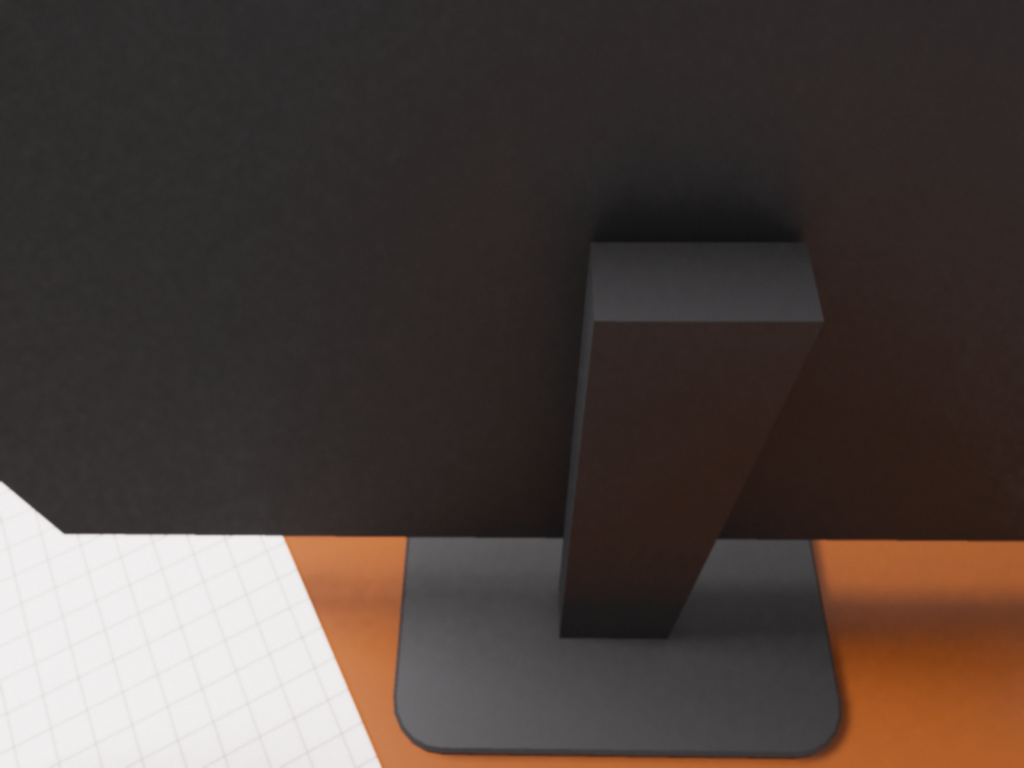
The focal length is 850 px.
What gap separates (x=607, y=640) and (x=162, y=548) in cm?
101.2

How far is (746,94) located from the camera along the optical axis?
180 millimetres

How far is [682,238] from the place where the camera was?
218mm

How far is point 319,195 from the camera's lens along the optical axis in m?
0.207

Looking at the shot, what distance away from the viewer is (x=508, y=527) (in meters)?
0.380

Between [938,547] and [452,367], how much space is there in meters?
0.333

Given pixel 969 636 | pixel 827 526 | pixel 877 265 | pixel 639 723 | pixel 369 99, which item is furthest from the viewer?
pixel 969 636

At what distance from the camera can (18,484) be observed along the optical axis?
349mm

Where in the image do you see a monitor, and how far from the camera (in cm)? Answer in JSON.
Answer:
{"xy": [500, 255], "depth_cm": 22.5}

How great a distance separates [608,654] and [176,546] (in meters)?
1.004

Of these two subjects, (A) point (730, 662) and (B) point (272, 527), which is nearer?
(B) point (272, 527)

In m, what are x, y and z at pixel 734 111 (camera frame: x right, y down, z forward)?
(0.048, -0.059, 0.184)

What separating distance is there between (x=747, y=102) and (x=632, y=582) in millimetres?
230

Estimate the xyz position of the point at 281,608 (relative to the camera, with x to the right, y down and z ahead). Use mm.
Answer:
(-328, 320, 1211)

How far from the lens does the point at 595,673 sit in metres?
0.423

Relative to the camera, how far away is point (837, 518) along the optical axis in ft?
1.202

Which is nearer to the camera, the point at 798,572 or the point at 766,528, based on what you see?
the point at 766,528

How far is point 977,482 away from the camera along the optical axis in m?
0.335
